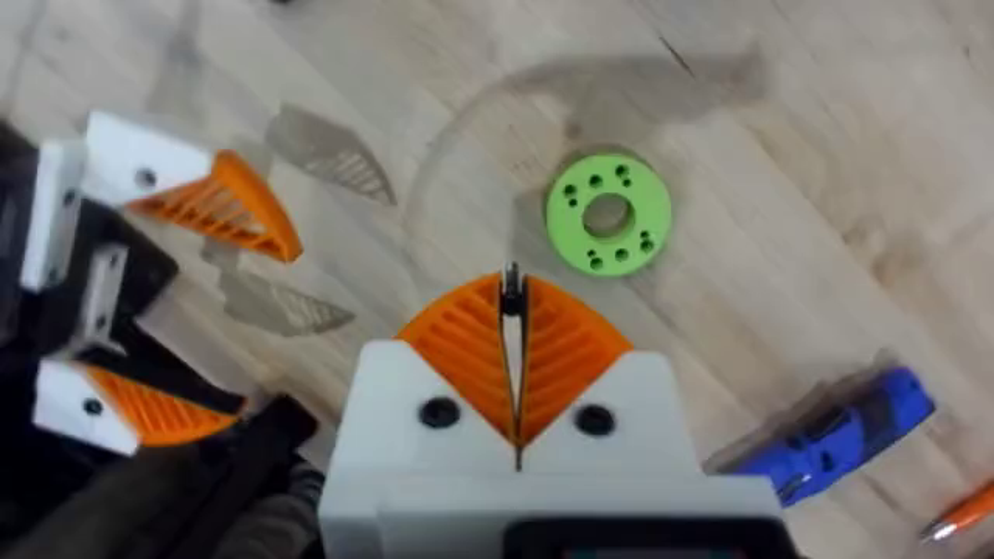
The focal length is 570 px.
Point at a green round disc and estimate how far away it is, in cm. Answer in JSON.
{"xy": [608, 213], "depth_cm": 42.1}
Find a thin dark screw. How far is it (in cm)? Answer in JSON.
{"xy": [510, 292], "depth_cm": 19.0}
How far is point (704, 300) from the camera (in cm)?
43.9
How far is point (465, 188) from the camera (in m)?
0.424
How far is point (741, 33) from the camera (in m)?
0.382
